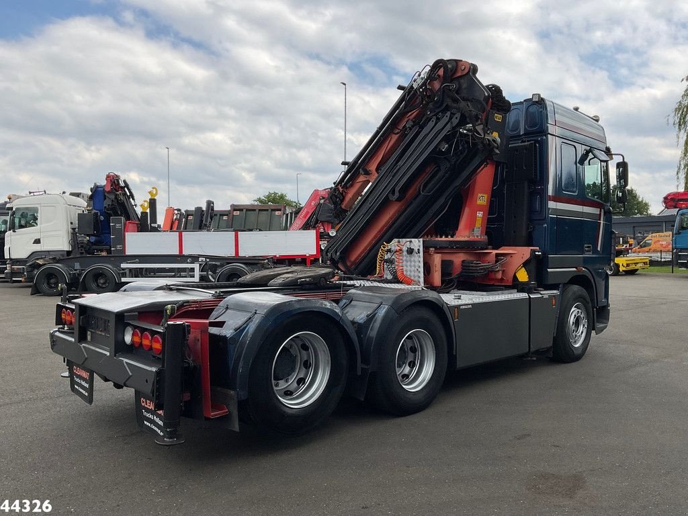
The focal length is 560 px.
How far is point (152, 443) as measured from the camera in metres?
4.41

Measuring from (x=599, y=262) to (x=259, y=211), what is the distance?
1470 cm

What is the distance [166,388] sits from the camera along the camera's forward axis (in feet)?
11.8

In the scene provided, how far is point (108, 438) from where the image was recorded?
14.8ft

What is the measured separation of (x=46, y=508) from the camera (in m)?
3.31

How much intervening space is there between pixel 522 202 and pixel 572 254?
3.69 feet

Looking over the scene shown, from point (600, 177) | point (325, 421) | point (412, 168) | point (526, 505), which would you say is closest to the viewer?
point (526, 505)

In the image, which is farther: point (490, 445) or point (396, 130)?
point (396, 130)

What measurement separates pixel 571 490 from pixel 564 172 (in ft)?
16.2

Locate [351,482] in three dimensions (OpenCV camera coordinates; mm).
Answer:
(46, 1467, 3670)

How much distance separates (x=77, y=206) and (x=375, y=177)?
1470cm

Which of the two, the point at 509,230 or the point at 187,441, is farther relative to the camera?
the point at 509,230

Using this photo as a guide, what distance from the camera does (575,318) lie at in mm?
7812

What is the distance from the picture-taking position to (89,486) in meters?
3.59

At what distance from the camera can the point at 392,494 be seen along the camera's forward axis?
11.4ft

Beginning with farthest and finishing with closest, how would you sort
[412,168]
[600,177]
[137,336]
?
[600,177] → [412,168] → [137,336]

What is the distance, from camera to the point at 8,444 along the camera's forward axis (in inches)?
171

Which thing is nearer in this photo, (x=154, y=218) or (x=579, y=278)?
(x=579, y=278)

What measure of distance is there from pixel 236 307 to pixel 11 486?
182 centimetres

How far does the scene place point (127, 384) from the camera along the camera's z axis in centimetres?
391

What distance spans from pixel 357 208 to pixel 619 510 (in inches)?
193

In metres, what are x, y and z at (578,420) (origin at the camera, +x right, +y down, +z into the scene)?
(2.07, 1.44, 4.94)

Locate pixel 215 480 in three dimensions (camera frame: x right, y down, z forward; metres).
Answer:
(-0.86, 1.48, 3.73)
